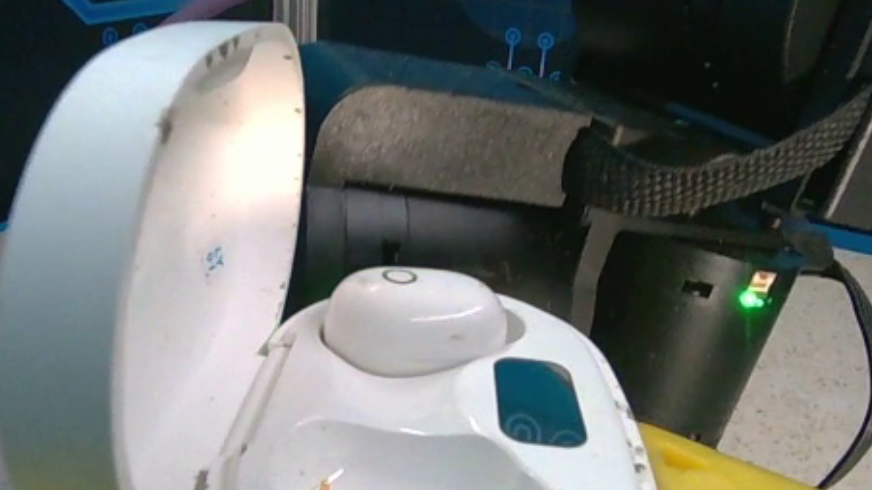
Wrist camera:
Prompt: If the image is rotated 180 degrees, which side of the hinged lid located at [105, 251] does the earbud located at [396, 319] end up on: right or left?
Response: Left.

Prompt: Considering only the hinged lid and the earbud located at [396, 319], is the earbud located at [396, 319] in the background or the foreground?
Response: The background.

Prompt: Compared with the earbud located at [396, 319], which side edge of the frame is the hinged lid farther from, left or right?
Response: Right.

